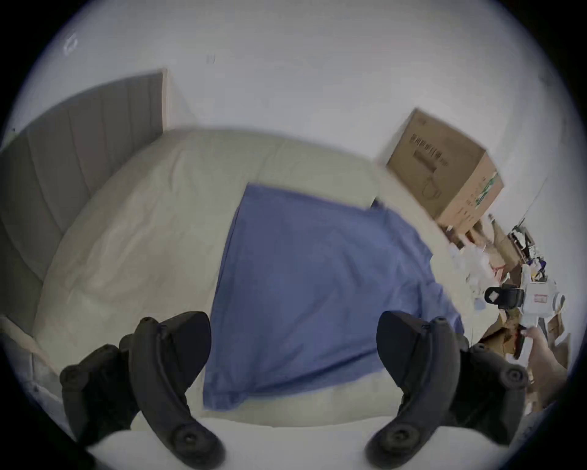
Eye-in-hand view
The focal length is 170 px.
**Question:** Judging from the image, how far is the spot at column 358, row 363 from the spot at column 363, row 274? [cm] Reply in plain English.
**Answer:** About 20.4cm.

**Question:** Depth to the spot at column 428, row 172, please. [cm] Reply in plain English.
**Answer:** Looks like 76.3cm.

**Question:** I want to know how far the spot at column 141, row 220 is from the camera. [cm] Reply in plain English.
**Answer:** Maybe 31.1cm.

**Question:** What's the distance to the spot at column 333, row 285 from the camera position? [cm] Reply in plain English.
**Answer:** Roughly 34.4cm from the viewpoint.

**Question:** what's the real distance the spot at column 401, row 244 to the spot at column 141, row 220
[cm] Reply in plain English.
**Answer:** Estimated: 74.9cm.

